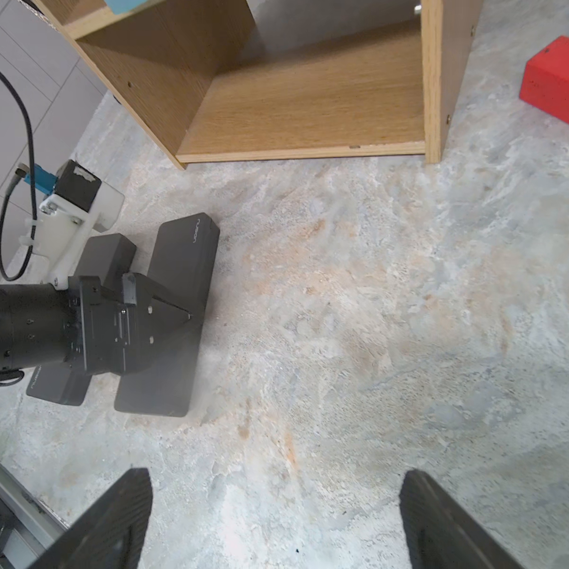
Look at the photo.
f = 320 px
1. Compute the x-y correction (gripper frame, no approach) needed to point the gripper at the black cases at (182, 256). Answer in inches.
4.3 in to the left and 1.2 in down
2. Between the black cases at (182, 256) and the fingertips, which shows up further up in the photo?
the black cases at (182, 256)
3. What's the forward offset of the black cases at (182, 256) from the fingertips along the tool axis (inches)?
roughly 10.3 in
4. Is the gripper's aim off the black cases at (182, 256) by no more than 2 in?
no
